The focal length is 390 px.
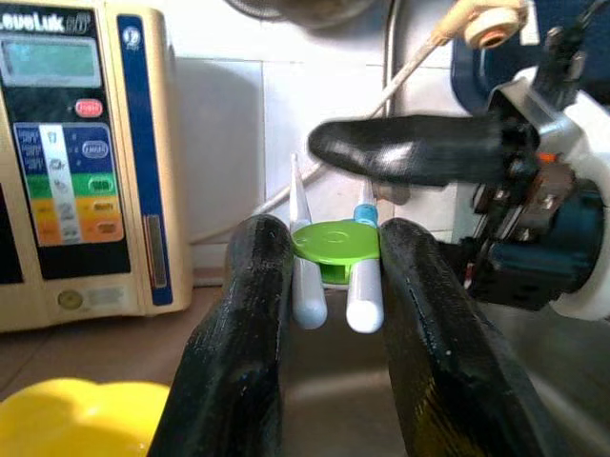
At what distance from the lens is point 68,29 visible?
291 mm

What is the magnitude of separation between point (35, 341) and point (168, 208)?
0.564ft

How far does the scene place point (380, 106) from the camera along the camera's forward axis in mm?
465

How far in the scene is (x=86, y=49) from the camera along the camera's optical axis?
297 millimetres

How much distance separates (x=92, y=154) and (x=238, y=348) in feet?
1.04

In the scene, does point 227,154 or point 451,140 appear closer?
point 451,140

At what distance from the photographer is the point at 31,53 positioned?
0.29 metres

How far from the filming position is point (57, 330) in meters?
0.36

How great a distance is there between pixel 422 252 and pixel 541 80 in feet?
0.38

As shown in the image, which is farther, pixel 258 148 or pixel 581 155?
pixel 258 148

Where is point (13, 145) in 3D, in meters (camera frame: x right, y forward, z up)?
(-0.232, 0.298, 0.065)

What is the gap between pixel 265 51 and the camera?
49.5cm

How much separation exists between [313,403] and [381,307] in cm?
44.5

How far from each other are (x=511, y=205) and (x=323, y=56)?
43.3cm

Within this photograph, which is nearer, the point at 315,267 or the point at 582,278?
the point at 315,267

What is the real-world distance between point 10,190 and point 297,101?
338mm

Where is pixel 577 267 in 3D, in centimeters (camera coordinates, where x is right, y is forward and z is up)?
(10.3, 14.7, -1.5)

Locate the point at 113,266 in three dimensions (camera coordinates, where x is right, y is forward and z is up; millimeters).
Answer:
(-174, 341, -34)

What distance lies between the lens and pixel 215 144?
49.9cm

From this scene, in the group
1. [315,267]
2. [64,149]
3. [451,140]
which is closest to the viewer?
[315,267]

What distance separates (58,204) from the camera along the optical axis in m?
0.32

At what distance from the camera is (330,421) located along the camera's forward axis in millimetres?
463

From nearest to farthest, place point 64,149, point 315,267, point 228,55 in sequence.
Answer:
point 315,267
point 64,149
point 228,55
